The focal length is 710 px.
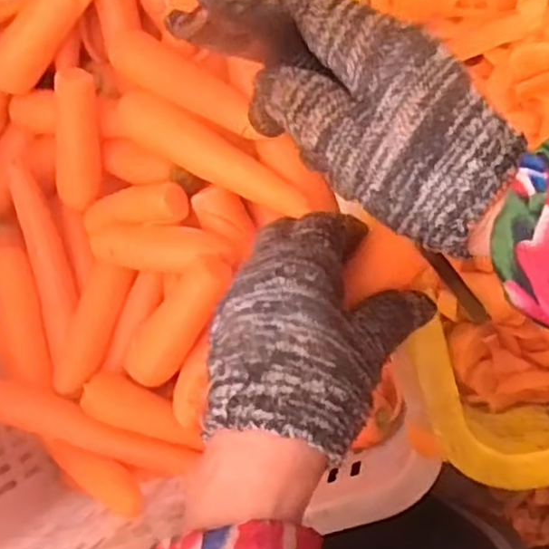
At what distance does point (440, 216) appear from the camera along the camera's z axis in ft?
0.854

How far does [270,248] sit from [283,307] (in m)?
0.036

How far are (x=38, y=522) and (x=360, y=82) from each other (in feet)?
1.476

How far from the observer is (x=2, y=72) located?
58.4cm

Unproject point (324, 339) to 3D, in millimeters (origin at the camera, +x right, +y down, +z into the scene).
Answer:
(20, 26, 285)

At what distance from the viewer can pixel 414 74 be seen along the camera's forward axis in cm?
25.3

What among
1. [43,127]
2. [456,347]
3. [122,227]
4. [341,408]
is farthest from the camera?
[43,127]

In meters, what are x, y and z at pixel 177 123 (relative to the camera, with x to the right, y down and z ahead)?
(-0.072, -0.112, 0.537)

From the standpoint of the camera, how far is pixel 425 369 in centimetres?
37.2

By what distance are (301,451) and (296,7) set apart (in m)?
0.167

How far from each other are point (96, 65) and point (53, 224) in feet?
0.448

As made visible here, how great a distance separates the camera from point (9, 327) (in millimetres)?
581

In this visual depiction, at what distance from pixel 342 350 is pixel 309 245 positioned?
4.8 cm

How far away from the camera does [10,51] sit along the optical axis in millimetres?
569

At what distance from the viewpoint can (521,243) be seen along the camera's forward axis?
24.8cm

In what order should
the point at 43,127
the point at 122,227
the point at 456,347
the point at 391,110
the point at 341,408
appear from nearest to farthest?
1. the point at 391,110
2. the point at 341,408
3. the point at 456,347
4. the point at 122,227
5. the point at 43,127

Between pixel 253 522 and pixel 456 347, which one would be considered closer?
pixel 253 522

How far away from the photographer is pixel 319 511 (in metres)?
0.390

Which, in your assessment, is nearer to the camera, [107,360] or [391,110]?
[391,110]

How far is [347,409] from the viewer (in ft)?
0.926

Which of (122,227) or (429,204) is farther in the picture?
(122,227)

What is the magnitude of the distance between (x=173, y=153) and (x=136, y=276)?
0.103 m

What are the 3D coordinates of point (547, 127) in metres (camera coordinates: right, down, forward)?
(0.162, -0.087, 0.416)
